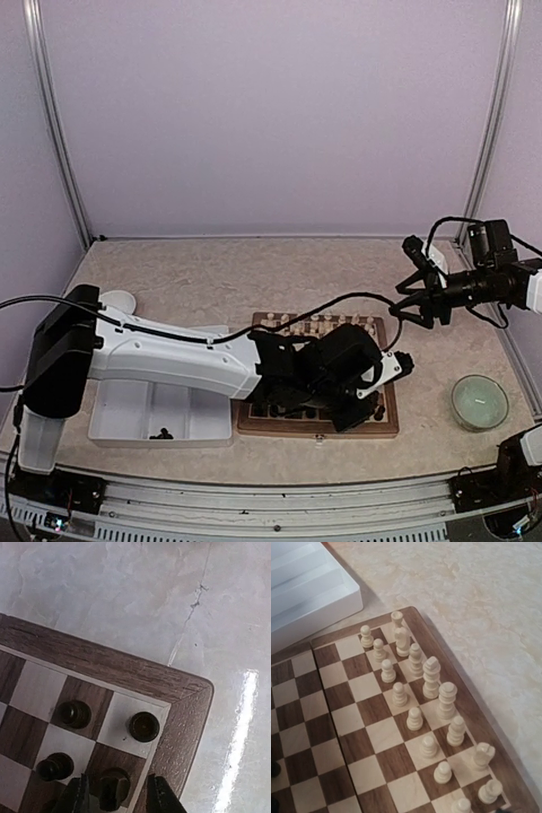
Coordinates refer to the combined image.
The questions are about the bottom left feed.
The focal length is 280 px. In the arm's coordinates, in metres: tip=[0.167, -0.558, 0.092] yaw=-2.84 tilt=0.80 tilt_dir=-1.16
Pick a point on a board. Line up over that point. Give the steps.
Board: pixel (97, 648)
Where the gripper would land: (128, 772)
Gap right in the picture ≈ -0.016 m
Gap up in the picture ≈ 0.072 m
Picture right, in the arm's axes = (cos(yaw), sin(yaw)) = (cos(-2.84), sin(-2.84)) = (-0.955, -0.297)
Picture up, in the arm's axes = (-sin(yaw), cos(yaw)) = (0.297, -0.955)
Move = gap right · picture right + gap up · picture up = -0.016 · (-0.955, -0.297) + 0.072 · (0.297, -0.955) = (0.037, -0.064) m
Target = tip + move = (0.167, -0.558) + (0.037, -0.064) = (0.204, -0.622) m
Length of the move = √(0.037² + (-0.064)²) = 0.074 m
Lined up to begin with (within 0.02 m)? 0.074 ≥ 0.02, so no
